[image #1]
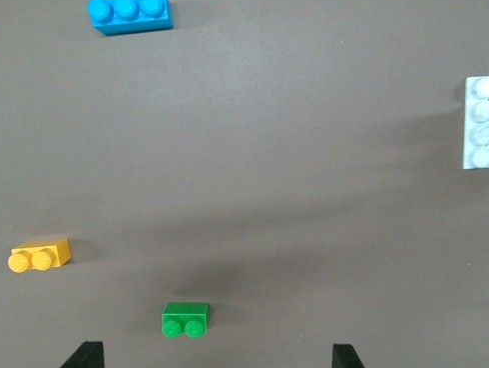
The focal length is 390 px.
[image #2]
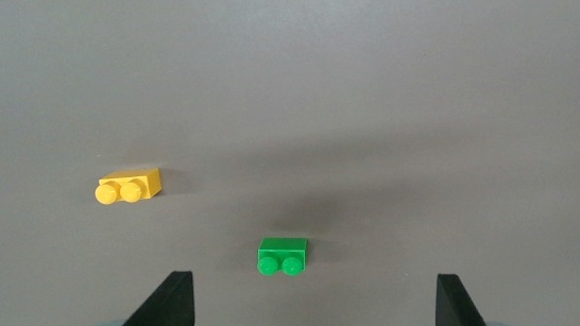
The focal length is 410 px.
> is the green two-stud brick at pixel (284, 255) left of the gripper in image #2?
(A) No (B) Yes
B
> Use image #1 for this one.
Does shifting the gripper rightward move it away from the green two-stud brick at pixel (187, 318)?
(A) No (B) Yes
B
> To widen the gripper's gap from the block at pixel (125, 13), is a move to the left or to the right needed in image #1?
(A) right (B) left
A
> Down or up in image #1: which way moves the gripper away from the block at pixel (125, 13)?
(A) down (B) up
A
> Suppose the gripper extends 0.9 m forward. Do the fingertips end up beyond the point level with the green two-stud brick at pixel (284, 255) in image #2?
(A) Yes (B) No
A
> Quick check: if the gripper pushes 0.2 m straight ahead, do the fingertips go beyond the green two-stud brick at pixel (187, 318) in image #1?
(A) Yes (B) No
B
